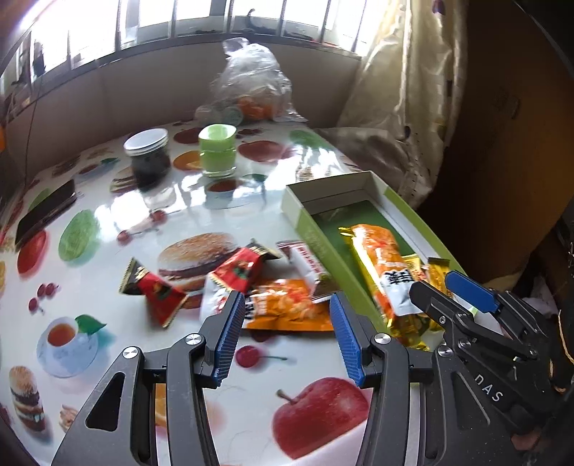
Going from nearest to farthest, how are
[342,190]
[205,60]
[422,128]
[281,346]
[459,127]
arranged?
[281,346] → [342,190] → [205,60] → [422,128] → [459,127]

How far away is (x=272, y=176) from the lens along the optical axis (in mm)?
316

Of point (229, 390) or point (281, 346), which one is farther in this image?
point (281, 346)

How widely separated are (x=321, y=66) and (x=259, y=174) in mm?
495

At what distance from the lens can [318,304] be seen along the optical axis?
0.190 m

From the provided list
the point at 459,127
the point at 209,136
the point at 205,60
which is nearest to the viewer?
the point at 209,136

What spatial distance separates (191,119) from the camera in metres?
0.440

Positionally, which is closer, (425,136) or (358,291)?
(358,291)

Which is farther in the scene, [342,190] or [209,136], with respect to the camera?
[342,190]

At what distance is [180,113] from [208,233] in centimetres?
41.1

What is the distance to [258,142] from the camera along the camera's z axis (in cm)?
38.5

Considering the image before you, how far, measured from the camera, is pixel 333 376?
0.157 metres

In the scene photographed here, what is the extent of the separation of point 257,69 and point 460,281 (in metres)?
0.466

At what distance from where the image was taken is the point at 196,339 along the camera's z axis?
7.6 cm

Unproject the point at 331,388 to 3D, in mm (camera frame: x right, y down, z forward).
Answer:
(38, 122, 150)

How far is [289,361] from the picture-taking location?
0.162 meters

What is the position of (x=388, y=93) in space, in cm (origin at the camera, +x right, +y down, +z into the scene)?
(33.9, -48.3, 54.7)

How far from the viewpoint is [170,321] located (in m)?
0.165

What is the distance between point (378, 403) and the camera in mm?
46

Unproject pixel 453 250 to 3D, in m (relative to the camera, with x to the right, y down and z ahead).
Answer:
(0.725, 0.043, 0.750)

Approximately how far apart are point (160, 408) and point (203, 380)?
122 millimetres

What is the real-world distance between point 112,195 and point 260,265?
256 millimetres

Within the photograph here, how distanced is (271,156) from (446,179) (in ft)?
2.480
